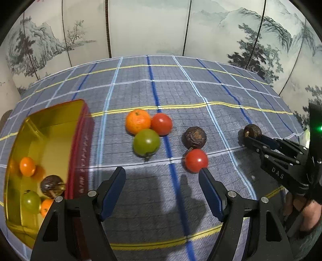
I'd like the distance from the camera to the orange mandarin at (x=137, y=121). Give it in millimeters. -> 172 mm.
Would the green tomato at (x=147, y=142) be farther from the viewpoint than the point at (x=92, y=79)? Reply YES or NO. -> NO.
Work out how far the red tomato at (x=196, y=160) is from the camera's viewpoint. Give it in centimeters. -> 14.5 cm.
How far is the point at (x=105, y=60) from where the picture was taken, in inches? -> 15.7 in.
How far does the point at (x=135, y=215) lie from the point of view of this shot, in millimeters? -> 122 mm.
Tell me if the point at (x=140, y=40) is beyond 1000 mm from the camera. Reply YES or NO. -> NO.
